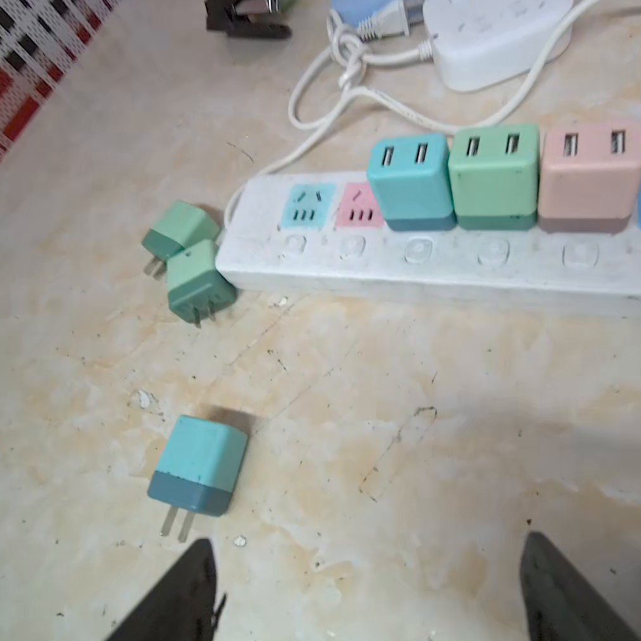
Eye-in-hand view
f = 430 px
Q: If this photo were mirrored horizontally, which would appear on the left, the loose teal plug at (x=198, y=468) or the white power strip at (x=491, y=273)?
a. the loose teal plug
b. the white power strip
A: b.
Q: Which way in the image would the white power strip at (x=491, y=273) need to slide to cover the loose teal plug at (x=198, y=468), right or left?
a. left
b. right
A: a.
Q: If each object's y is its pixel distance from the top edge of the image, which is farther from zero, the loose teal plug at (x=198, y=468) or the white power strip at (x=491, y=273)?
a. the loose teal plug
b. the white power strip
A: a.
